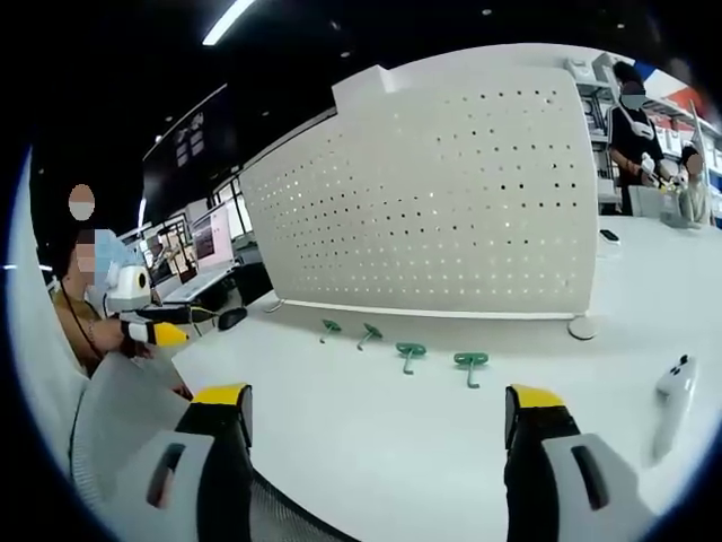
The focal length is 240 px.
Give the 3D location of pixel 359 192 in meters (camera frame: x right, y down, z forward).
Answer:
(-0.025, -0.140, 0.375)

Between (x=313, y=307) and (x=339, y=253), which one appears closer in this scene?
(x=339, y=253)

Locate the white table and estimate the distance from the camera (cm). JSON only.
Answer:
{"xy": [372, 440], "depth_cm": 21.0}

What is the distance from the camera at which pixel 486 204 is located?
28.9 centimetres

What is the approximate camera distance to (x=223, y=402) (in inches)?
2.96

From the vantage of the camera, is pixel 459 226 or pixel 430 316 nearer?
pixel 459 226

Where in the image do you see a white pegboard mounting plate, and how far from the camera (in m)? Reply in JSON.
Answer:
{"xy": [451, 192], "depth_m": 0.306}

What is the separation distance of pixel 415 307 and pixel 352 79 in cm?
316.0

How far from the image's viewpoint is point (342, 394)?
0.284 meters

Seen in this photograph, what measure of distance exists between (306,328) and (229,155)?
0.602m

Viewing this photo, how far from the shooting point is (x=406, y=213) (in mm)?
354

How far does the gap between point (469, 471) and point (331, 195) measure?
441mm

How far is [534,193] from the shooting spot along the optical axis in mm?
249

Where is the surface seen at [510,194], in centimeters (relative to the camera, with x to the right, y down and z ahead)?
(18.1, -11.0, 26.7)

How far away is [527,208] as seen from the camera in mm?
262

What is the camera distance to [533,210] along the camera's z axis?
10.20 inches

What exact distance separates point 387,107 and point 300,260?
364 millimetres

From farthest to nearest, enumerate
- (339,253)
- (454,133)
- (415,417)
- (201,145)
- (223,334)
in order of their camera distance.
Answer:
(201,145)
(223,334)
(339,253)
(454,133)
(415,417)

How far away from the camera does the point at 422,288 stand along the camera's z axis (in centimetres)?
39.7
